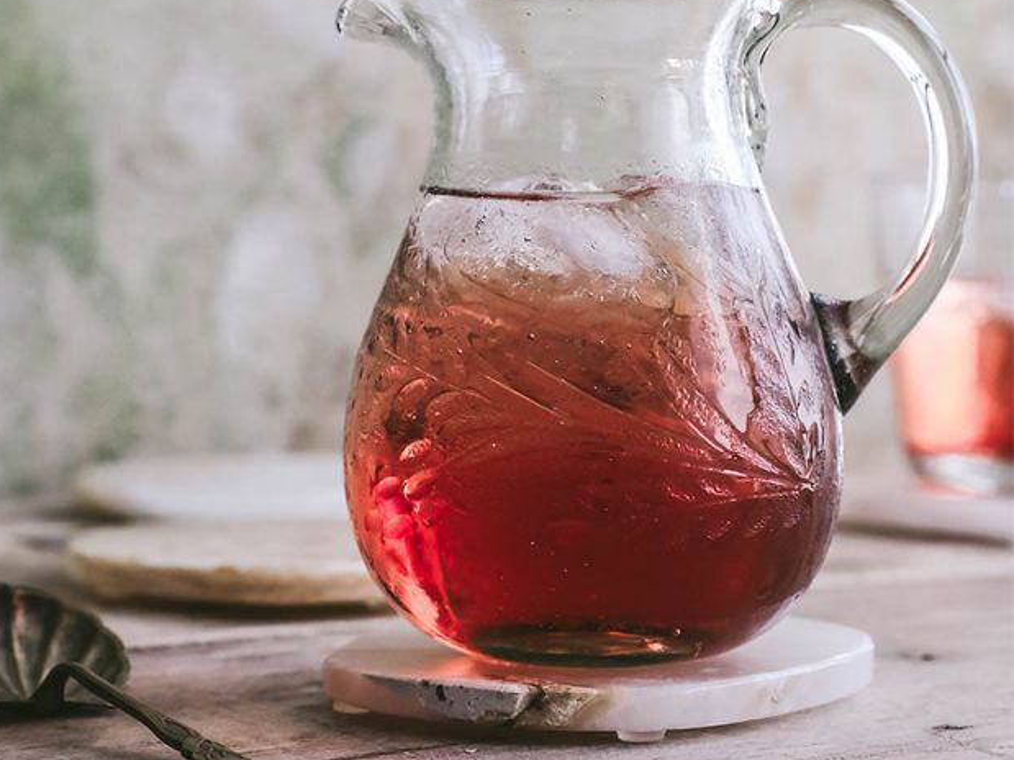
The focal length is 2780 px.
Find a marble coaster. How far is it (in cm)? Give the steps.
Location: (603, 692)
Opposite edges: (323, 687), (869, 677)
Size in pixels = √((869 - 323)² + (687 - 677)²) = 546 px
Real size ≈ 12.3 cm
Depth = focal length × real size / size in pixels = 2780 × 12.3 / 546 = 62.6 cm
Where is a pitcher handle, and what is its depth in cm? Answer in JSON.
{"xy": [946, 166], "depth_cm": 68.1}
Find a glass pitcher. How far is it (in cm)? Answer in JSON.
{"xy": [613, 307], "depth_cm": 62.2}
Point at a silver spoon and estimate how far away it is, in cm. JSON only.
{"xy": [45, 664], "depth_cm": 67.1}
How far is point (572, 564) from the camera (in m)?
0.610
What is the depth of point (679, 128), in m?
0.646
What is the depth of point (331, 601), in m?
0.794
